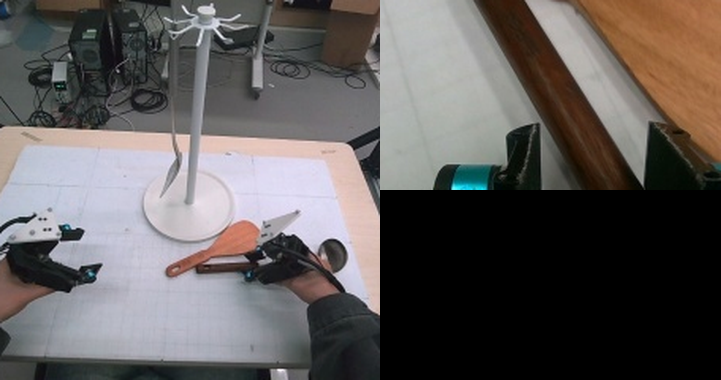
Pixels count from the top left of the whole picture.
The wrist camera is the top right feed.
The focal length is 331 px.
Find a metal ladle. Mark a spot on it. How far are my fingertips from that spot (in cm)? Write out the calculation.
Where the fingertips would meet: at (587, 156), depth ≈ 11.2 cm
Metal ladle: at (565, 109), depth ≈ 10.8 cm
Forward = object depth - fingertip depth = 10.8 - 11.2 = -0.4 cm
Right of the fingertips ≈ -0.7 cm
Down from the fingertips ≈ -1.6 cm
Total distance = √(forward² + right² + down²) = √((-0.4)² + (-0.7)² + (-1.6)²) = 1.8 cm
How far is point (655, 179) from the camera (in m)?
0.09
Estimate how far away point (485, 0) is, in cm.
13.2
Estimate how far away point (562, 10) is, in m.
0.14
